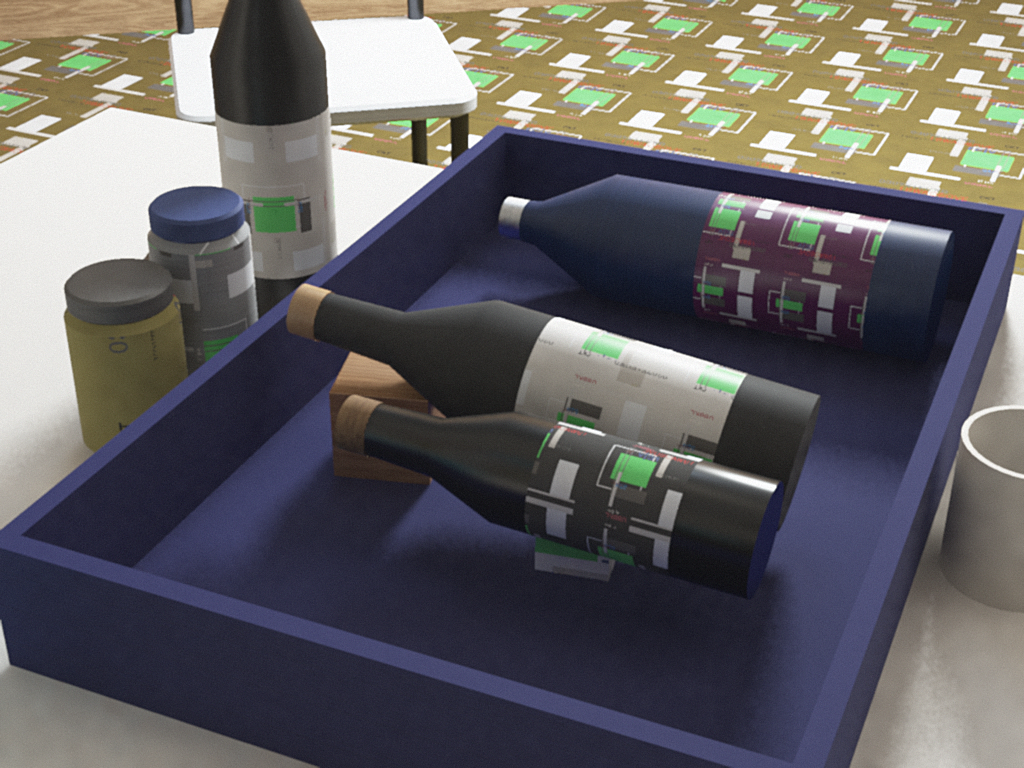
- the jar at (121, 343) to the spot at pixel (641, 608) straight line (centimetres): 33.1
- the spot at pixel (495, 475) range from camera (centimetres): 76.8
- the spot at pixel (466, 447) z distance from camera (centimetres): 78.0
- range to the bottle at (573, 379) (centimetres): 82.0
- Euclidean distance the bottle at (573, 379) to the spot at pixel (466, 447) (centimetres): 7.7
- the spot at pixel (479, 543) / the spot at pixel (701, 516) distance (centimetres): 16.4
